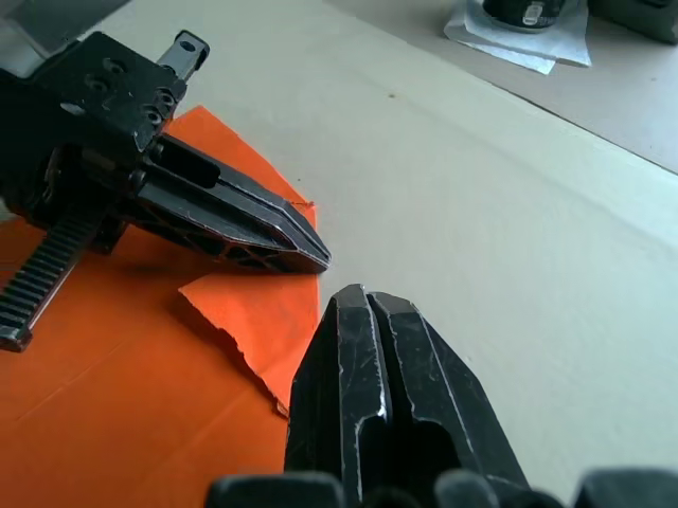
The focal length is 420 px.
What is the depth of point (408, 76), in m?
0.253
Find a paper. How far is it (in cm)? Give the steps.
Location: (469, 26)
Edges: (447, 37), (584, 37)
Apparent size = 584 − 447 = 137 px
Physical size ≈ 9.9 cm
Distance from the camera = focal length × physical size / apparent size = 420 × 9.9 / 137 = 30.4 cm
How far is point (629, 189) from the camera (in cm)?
21.2
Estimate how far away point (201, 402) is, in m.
0.133
